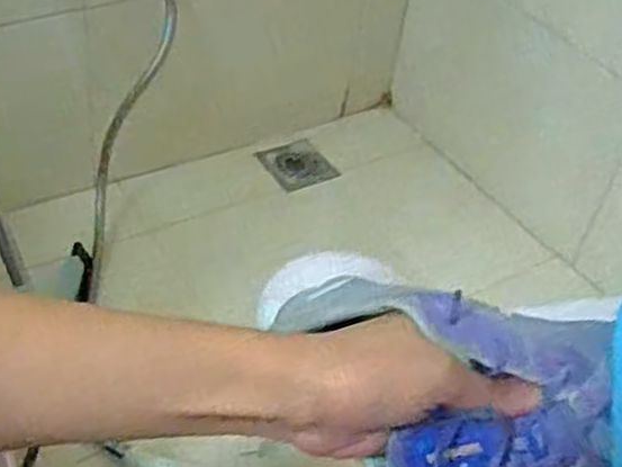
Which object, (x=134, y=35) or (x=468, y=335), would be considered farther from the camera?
(x=134, y=35)

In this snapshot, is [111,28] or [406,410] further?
[111,28]

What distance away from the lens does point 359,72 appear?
133.2 centimetres

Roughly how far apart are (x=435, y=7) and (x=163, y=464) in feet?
2.71

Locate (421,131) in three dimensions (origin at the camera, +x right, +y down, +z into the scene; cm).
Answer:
(18.7, -17.7, 148.9)

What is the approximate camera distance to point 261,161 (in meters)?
1.39

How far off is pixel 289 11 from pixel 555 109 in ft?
1.42

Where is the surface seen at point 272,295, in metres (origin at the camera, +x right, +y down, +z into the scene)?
(-0.021, 0.032, 0.447)

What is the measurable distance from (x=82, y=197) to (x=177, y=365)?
0.96 m

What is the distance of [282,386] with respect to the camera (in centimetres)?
35.3

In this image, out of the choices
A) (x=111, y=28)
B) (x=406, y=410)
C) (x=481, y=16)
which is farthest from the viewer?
(x=481, y=16)

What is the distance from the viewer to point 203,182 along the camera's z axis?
1.34m

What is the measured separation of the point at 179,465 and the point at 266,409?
1.994 ft

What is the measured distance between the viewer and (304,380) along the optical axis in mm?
353

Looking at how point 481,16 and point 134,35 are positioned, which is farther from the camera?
point 481,16

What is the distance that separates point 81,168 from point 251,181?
0.27m

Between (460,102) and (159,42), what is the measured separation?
532mm

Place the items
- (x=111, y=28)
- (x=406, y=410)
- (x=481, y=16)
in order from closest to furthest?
(x=406, y=410) → (x=111, y=28) → (x=481, y=16)

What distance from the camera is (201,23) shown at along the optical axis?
1166mm

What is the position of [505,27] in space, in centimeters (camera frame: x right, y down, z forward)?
(29.0, -31.0, 130.3)

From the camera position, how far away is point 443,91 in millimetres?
1431

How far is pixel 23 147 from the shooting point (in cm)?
118.7

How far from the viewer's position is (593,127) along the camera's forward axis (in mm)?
1292
